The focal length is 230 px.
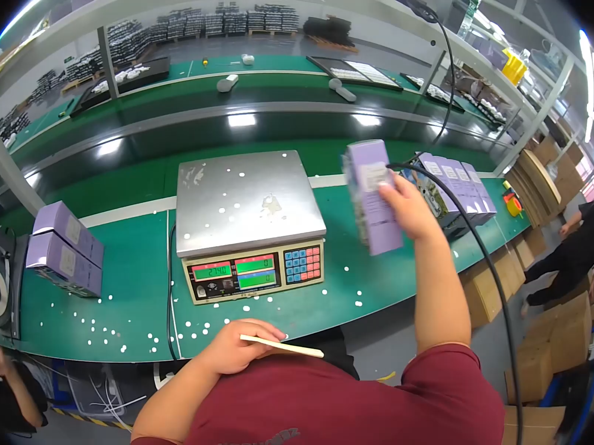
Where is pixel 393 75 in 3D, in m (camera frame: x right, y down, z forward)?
(0.742, -1.141, 1.378)

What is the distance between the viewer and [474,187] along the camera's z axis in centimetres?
52.0

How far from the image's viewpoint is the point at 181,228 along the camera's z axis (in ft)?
1.237

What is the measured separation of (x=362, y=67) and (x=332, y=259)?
1399 mm

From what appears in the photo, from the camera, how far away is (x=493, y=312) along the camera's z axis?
0.785 m

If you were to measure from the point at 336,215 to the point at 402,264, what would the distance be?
21.4 centimetres

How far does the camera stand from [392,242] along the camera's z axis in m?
0.385

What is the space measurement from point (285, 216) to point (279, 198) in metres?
0.042

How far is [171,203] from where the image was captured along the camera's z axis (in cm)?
49.6

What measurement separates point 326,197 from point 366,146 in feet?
0.824

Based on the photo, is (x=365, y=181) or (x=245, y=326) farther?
(x=365, y=181)

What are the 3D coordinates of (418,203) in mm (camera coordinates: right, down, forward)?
(204, -34, 346)

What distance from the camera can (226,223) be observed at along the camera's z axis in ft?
1.314

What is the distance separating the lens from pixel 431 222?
0.337 meters

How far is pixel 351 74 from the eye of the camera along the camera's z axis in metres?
1.115

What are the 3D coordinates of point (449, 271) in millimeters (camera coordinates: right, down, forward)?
(267, 83, 328)

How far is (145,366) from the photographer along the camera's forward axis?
1.457 ft

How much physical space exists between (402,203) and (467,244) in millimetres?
498

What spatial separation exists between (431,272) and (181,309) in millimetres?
474
